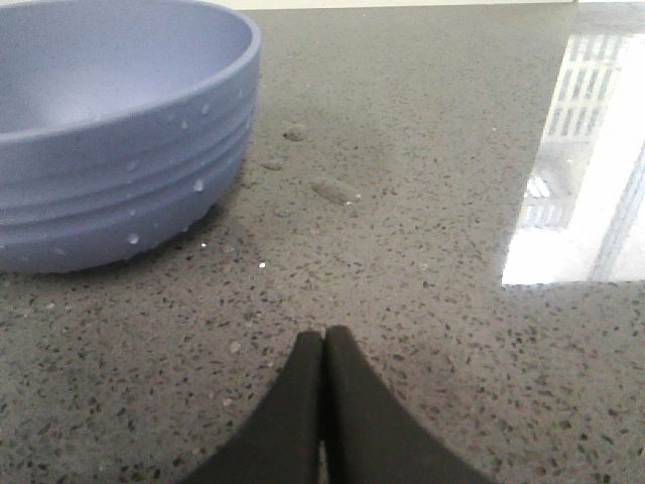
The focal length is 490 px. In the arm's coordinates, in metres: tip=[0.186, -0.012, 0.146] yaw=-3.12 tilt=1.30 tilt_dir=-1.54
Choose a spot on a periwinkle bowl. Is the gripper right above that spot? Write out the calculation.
Periwinkle bowl: at (110, 132)
Spot straight below the gripper: (334, 438)
Gap right in the picture ≈ -0.052 m
Gap up in the picture ≈ 0.039 m
Picture right, in the arm's axes = (cos(yaw), sin(yaw)) = (cos(-3.12), sin(-3.12)) = (-1.000, -0.022)
Picture up, in the arm's axes = (-sin(yaw), cos(yaw)) = (0.022, -1.000)
Move = gap right × picture right + gap up × picture up = -0.052 × (-1.000, -0.022) + 0.039 × (0.022, -1.000) = (0.053, -0.038) m
Goal = tip + move = (0.186, -0.012) + (0.053, -0.038) = (0.239, -0.050) m
Length of the move = √(0.053² + (-0.038)²) = 0.065 m
Lined up (within 0.02 m)? 0.065 ≥ 0.02, so no
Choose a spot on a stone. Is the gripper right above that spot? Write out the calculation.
Stone: at (336, 190)
Spot straight below the gripper: (334, 438)
Gap right in the picture ≈ 0.005 m
Gap up in the picture ≈ 0.125 m
Picture right, in the arm's axes = (cos(yaw), sin(yaw)) = (cos(-3.12), sin(-3.12)) = (-1.000, -0.022)
Picture up, in the arm's axes = (-sin(yaw), cos(yaw)) = (0.022, -1.000)
Move = gap right × picture right + gap up × picture up = 0.005 × (-1.000, -0.022) + 0.125 × (0.022, -1.000) = (-0.002, -0.125) m
Goal = tip + move = (0.186, -0.012) + (-0.002, -0.125) = (0.184, -0.137) m
Length of the move = √((-0.002)² + (-0.125)²) = 0.125 m
Lined up (within 0.02 m)? 0.125 ≥ 0.02, so no
